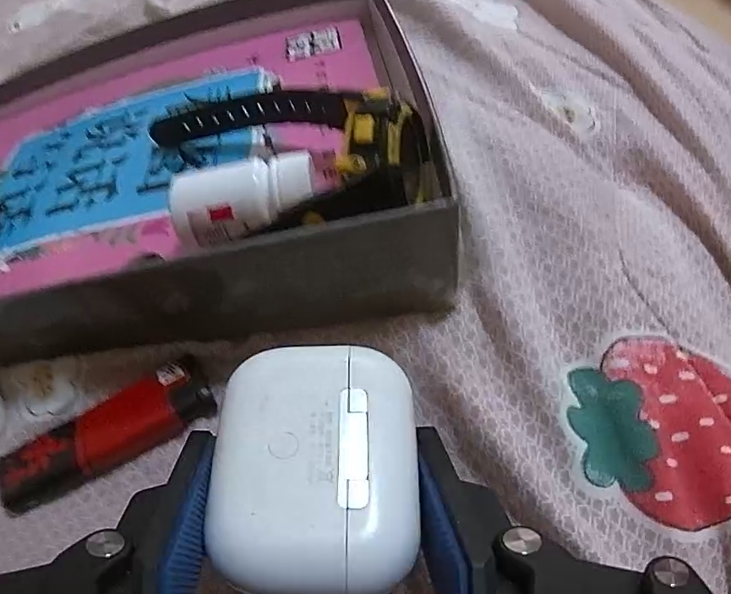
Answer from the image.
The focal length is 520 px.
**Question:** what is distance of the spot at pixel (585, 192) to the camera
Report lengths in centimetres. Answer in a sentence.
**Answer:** From the lens, the spot at pixel (585, 192) is about 17.8 centimetres away.

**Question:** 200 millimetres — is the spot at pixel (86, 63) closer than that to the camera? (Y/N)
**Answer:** N

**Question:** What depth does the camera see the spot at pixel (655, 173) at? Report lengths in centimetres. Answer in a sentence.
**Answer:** The z-distance from the camera to the spot at pixel (655, 173) is 18.9 centimetres.

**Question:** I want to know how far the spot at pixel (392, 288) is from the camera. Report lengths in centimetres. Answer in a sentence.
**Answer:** In this image, the depth of the spot at pixel (392, 288) is roughly 15.0 centimetres.

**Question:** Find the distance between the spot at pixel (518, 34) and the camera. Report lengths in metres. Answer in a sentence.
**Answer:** Measured from the camera, the spot at pixel (518, 34) is 0.277 metres away.

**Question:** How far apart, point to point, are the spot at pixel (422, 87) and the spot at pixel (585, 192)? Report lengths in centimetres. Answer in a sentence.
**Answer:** As the crow flies, the spot at pixel (422, 87) to the spot at pixel (585, 192) is 7.0 centimetres.

